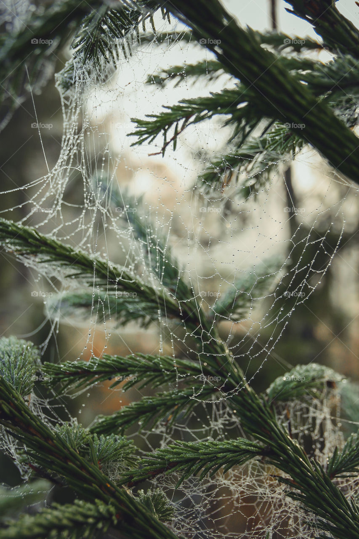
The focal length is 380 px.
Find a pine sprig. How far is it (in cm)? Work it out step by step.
Position in the image: (121, 371)
Edge pixels: (43, 371), (207, 371)
Apparent span = 207 − 43 = 164 px
True span ≈ 8.5 cm
Depth = focal length × true span / apparent span = 380 × 8.5 / 164 = 19.7 cm
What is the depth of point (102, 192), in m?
0.24
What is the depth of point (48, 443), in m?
0.14
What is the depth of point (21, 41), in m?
0.10
